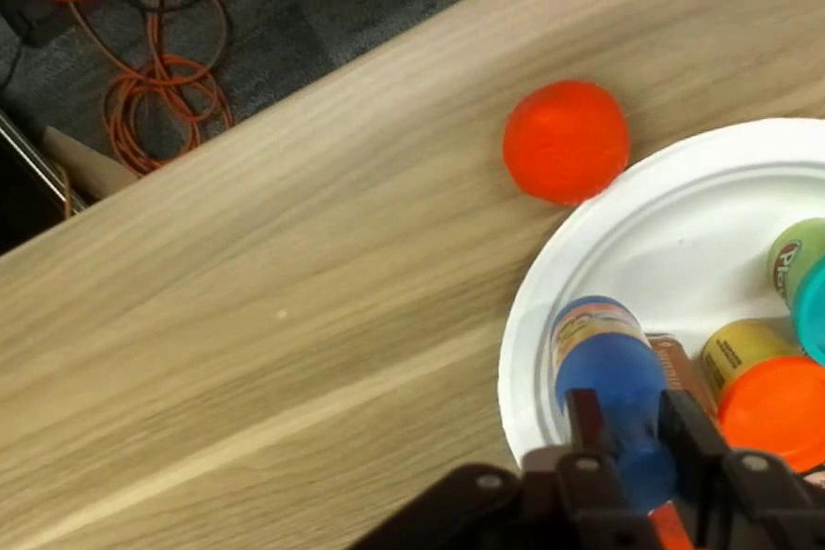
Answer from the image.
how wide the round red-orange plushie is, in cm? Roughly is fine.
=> 4 cm
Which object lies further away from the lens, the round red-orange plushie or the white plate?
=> the white plate
